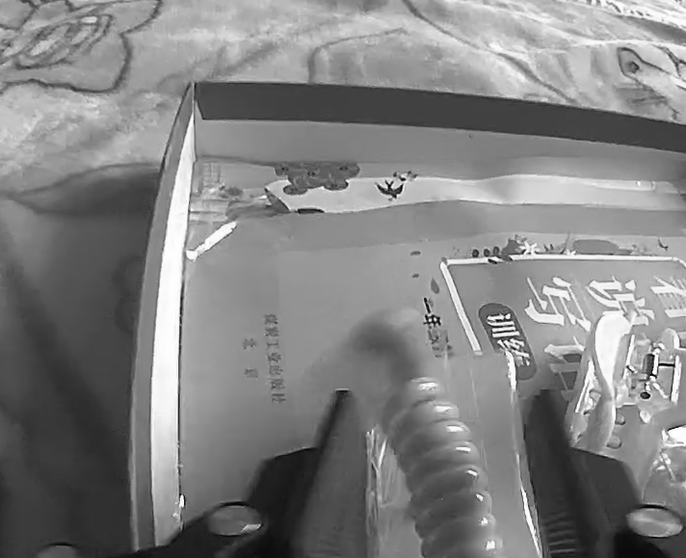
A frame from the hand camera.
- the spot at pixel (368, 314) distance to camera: 20.0cm.
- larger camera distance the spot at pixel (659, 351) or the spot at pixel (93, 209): The spot at pixel (93, 209).
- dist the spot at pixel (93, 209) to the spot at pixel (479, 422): 16.9cm.
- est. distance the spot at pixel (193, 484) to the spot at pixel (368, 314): 8.3cm.
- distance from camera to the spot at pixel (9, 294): 18.6cm.
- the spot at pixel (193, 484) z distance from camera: 14.7cm.
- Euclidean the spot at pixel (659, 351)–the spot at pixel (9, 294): 21.1cm.
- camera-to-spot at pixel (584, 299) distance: 21.3cm.
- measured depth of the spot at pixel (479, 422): 15.4cm.
